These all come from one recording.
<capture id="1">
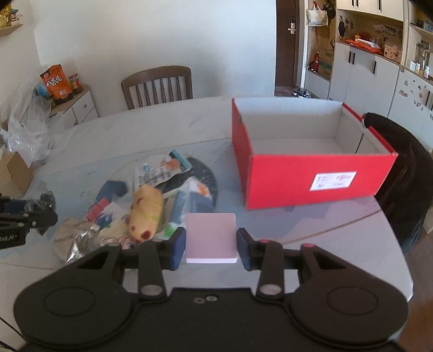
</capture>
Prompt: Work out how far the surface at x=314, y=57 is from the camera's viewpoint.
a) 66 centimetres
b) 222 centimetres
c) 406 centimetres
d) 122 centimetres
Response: b

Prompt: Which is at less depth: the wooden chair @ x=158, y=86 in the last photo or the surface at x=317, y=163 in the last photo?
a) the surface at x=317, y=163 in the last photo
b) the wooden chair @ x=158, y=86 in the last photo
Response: a

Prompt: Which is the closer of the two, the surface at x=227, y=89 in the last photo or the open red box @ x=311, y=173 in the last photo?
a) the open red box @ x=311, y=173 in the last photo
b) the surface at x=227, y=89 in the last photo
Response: a

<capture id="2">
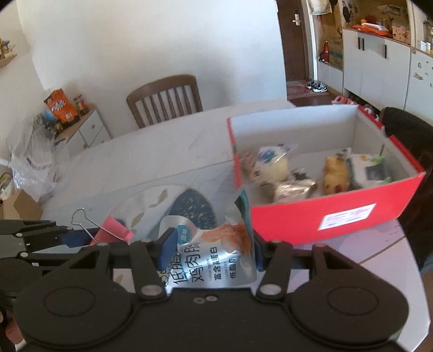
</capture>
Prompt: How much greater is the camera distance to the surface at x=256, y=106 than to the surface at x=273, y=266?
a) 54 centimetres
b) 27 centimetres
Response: a

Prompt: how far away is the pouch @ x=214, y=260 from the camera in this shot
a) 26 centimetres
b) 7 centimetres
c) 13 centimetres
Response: c

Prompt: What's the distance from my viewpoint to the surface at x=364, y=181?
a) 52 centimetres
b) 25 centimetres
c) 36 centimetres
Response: b

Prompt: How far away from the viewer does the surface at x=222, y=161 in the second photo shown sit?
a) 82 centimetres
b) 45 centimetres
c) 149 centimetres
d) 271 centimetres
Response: b

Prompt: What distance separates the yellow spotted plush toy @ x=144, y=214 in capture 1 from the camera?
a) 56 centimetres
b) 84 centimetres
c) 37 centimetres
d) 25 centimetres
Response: d

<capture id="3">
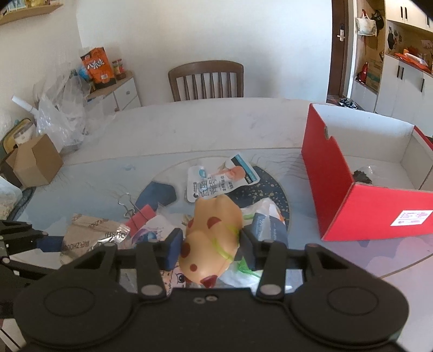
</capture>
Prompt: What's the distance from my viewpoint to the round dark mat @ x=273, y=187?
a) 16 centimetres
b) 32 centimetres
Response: b

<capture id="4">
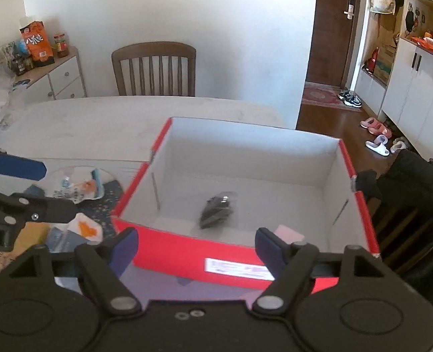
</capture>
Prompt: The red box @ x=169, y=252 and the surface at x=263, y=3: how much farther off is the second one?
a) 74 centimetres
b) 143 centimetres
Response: a

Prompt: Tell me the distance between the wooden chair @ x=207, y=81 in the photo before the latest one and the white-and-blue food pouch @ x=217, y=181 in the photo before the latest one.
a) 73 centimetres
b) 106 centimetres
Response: b

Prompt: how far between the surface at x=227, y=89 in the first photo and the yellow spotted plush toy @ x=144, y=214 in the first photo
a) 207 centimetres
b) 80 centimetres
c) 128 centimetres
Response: c

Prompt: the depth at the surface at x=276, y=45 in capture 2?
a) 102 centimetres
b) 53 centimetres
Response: a

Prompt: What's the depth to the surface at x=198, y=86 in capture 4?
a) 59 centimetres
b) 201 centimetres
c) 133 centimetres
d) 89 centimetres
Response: c

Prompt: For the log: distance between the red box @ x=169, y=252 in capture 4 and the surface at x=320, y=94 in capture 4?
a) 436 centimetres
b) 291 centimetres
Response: b

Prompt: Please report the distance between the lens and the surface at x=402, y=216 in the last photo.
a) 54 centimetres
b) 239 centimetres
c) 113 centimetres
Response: a

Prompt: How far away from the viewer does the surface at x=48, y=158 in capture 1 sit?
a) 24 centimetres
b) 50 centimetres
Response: b

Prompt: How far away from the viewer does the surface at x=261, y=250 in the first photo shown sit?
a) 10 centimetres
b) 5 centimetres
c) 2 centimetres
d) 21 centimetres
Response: a

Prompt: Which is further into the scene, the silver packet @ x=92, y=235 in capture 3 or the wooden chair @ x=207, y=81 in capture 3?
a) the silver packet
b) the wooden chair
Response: b

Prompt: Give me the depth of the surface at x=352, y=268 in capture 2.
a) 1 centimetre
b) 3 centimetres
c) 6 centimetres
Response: c

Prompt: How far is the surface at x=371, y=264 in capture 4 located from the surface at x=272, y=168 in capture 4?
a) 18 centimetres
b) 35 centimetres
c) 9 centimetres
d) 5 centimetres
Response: b

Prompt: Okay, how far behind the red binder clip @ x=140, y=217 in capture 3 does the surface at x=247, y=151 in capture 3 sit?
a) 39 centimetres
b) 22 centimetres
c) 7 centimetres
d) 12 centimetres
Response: d

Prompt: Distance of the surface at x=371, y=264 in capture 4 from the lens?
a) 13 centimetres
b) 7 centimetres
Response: b

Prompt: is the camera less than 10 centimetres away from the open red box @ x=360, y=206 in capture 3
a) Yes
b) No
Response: b

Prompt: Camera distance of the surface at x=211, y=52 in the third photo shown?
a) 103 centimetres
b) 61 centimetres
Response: a

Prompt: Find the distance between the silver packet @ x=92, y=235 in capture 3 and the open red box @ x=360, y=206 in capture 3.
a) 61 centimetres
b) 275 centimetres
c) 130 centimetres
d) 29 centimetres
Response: d

